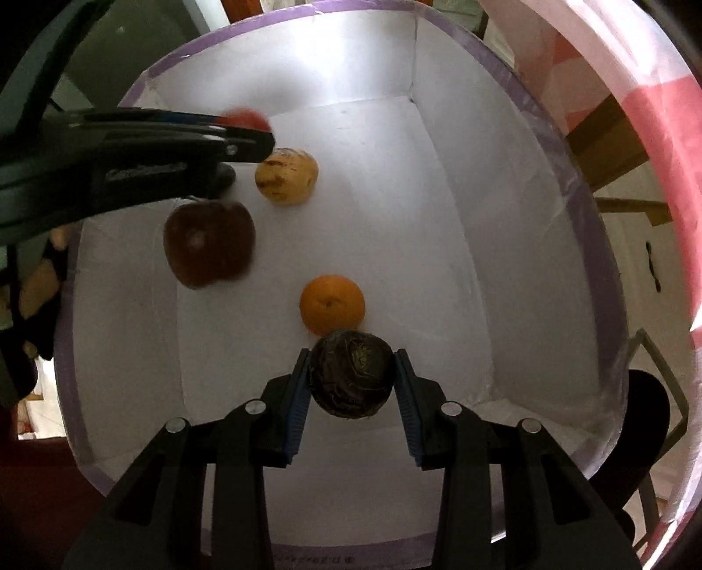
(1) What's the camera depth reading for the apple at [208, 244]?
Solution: 14.6 cm
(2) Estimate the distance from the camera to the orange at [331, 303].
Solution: 15.8 cm
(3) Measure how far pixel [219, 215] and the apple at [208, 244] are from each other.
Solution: 2.0 cm
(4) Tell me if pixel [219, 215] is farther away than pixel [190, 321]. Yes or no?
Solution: no
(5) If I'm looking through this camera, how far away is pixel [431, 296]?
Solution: 18.1 cm
